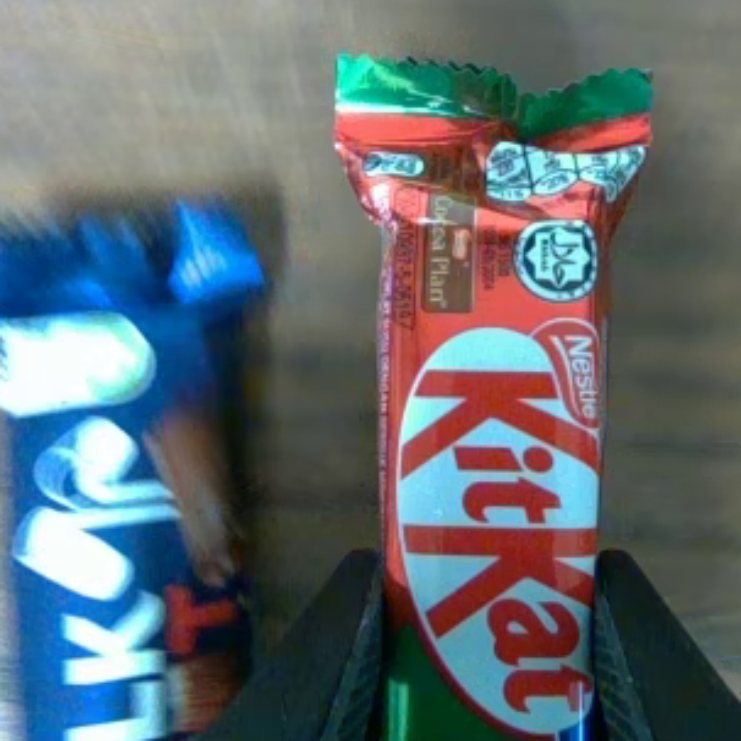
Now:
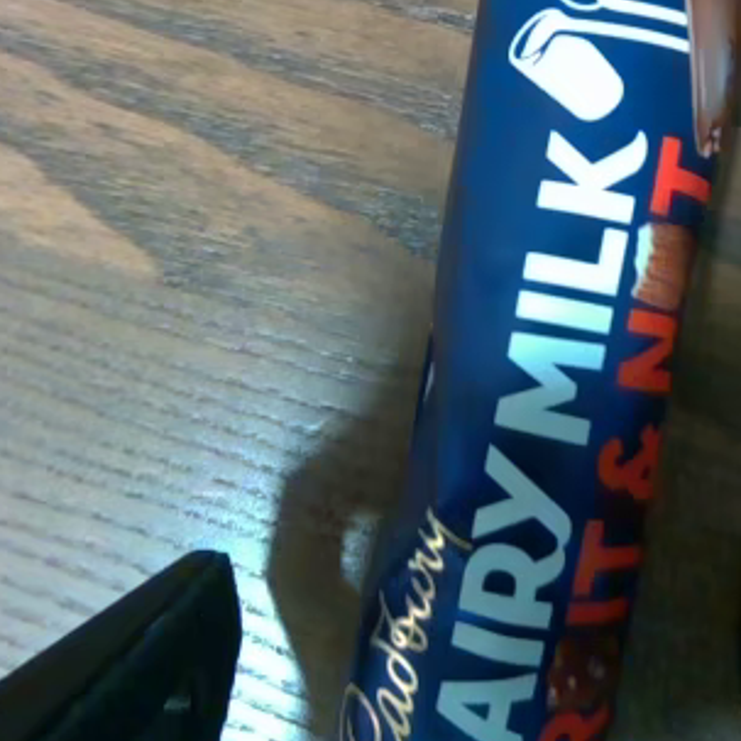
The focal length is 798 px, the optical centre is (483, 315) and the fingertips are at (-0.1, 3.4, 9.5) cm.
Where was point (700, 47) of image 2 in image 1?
[188, 508]
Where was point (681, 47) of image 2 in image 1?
[170, 516]
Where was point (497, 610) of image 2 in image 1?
out of view
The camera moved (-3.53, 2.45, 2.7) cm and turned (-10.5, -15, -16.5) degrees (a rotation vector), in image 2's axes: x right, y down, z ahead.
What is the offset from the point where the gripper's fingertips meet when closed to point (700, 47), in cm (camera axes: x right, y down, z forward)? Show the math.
Match in image 1: (188, 508)
Lens distortion: small
Without the rotation = (188, 508) rotated by (10.5, 15, 16.5) degrees = (392, 297)
Parallax in x = 392 - 700 = -308 px
Pixels from centre = 392 - 483 = -91 px
Depth = (focal length * move right - pixels from centre * move ahead) / parallax = (798 * (-3.53) - (-91) * 2.7) / (-308) = (-2816.94 - (-245.7)) / (-308) = -2571.24 / (-308) = 8.3 cm
Right of the camera = (x - centre x) * depth / focal length = (700 - 483) * 8.3 / 798 = 2.3 cm
Down from the camera = (y - centre y) * depth / focal length = (47 - 315) * 8.3 / 798 = -2.8 cm
From the fingertips = (right, down, depth) - fingertips = (2.3, -2.8, 8.3) - (-0.1, 3.4, 9.5) = (2.4, -6.2, -1.2) cm
Would the fingertips close on that exact spot? no
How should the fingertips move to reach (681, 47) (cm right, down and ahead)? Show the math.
Match in image 1: (170, 516)
Lens distortion: small
Without the rotation = (170, 516) rotated by (10.5, 15, 16.5) degrees = (375, 299)
Parallax in x = 375 - 681 = -306 px
Pixels from centre = 375 - 483 = -108 px
Depth = (focal length * move right - pixels from centre * move ahead) / parallax = (798 * (-3.53) - (-108) * 2.7) / (-306) = (-2816.94 - (-291.6)) / (-306) = -2525.34 / (-306) = 8.3 cm
Right of the camera = (x - centre x) * depth / focal length = (681 - 483) * 8.3 / 798 = 2.1 cm
Down from the camera = (y - centre y) * depth / focal length = (47 - 315) * 8.3 / 798 = -2.8 cm
From the fingertips = (right, down, depth) - fingertips = (2.1, -2.8, 8.3) - (-0.1, 3.4, 9.5) = (2.2, -6.2, -1.2) cm
Would the fingertips close on that exact spot? no
